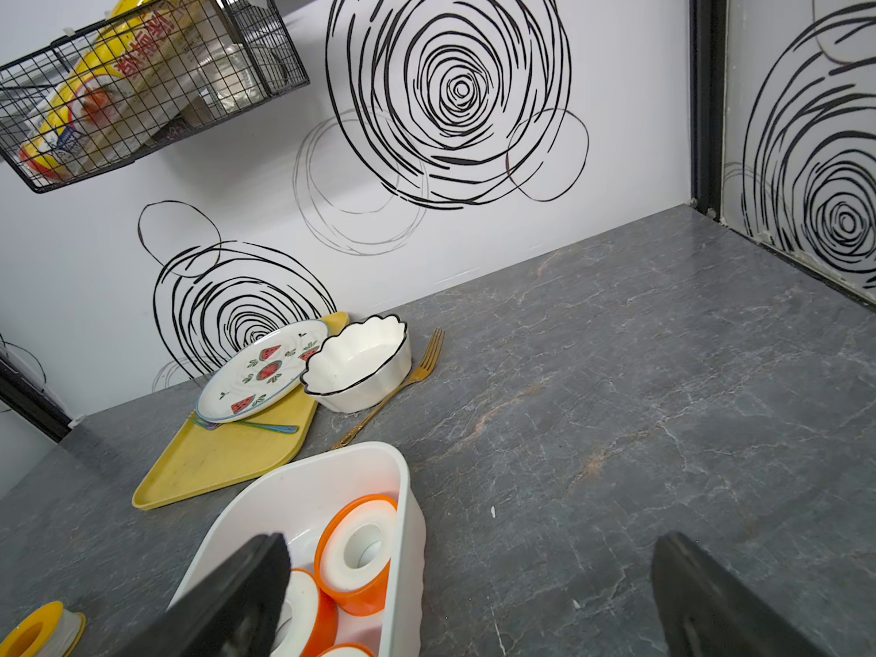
Q: lateral offset of the gold fork near (420, 373) from the end effector's fingertips. (Unit: centimetres) Number only. Use signs: + is right. -> -6.2
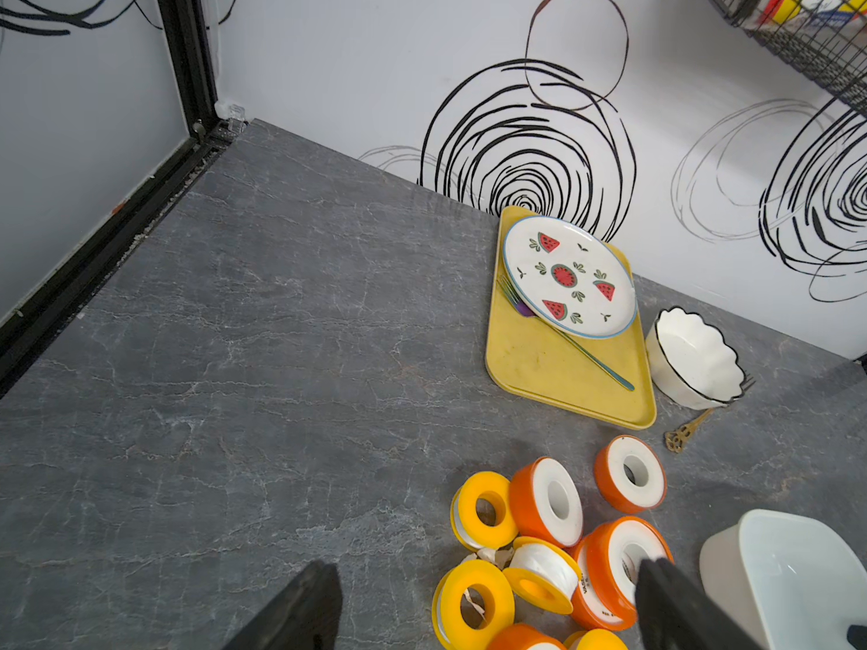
Q: lateral offset of the yellow spool near (476, 575) from the end effector's fingertips. (Unit: centimetres) Number only. Count right as positive. -> -0.7
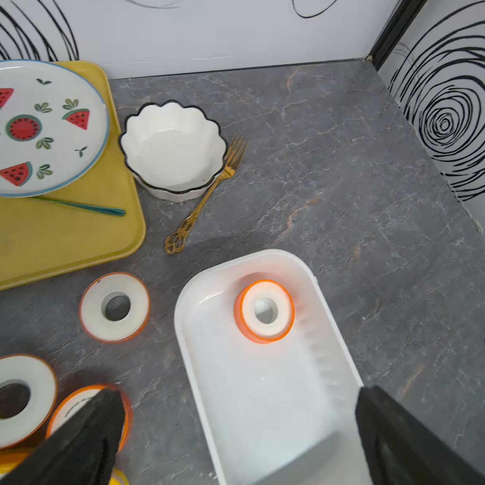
Q: lateral offset of the gold fork near (175, 241) from the end effector's fingertips. (Unit: centimetres) Number only. Positive means right. -> -8.4
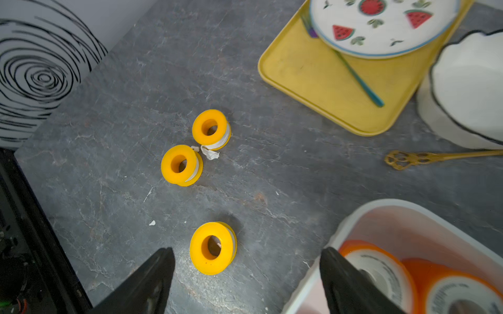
Q: lateral offset of the yellow spool near (210, 264) from the end effector's fingertips. (Unit: centimetres) Number only. Positive means right. -> -4.6
